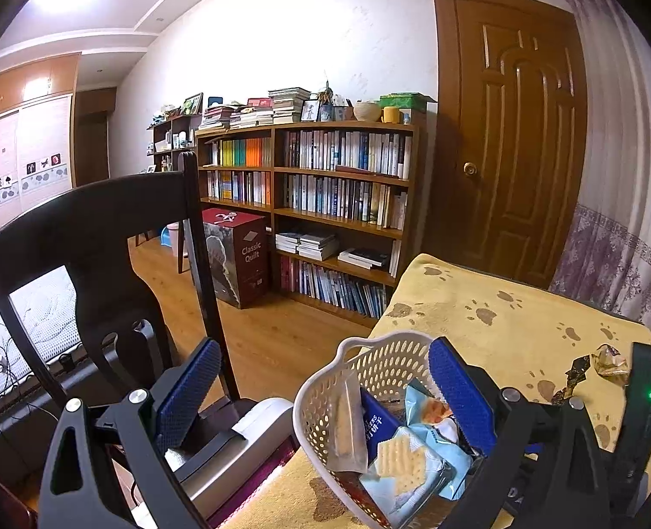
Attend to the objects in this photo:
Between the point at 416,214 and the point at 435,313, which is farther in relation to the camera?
the point at 416,214

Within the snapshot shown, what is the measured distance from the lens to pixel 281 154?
147.3 centimetres

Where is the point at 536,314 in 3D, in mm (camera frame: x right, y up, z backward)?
(424, -98, -400)

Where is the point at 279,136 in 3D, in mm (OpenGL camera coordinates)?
(-270, 750, -1415)

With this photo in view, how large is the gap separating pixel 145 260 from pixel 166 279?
565 mm

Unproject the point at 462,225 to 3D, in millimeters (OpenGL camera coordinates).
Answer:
(745, 214, -1290)

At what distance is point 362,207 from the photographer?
54.03 inches

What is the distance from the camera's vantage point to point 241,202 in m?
1.772

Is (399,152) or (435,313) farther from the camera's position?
(399,152)

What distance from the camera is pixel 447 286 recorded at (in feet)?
1.516

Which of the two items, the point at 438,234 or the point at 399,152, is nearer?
the point at 399,152

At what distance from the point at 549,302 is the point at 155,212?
0.792 meters

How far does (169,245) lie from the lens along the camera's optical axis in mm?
2399

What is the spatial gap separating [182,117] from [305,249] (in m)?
1.839

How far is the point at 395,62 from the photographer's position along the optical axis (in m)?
1.120

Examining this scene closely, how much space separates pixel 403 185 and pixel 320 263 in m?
0.659

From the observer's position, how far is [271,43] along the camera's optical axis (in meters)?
1.399

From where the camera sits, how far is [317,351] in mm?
1337

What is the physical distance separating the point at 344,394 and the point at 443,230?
136.0 cm

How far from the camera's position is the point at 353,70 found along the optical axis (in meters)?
1.250

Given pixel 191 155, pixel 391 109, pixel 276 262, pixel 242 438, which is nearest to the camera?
pixel 242 438

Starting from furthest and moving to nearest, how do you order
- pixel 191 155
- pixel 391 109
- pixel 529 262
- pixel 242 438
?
1. pixel 529 262
2. pixel 391 109
3. pixel 191 155
4. pixel 242 438

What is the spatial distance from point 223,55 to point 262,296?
208.2 centimetres
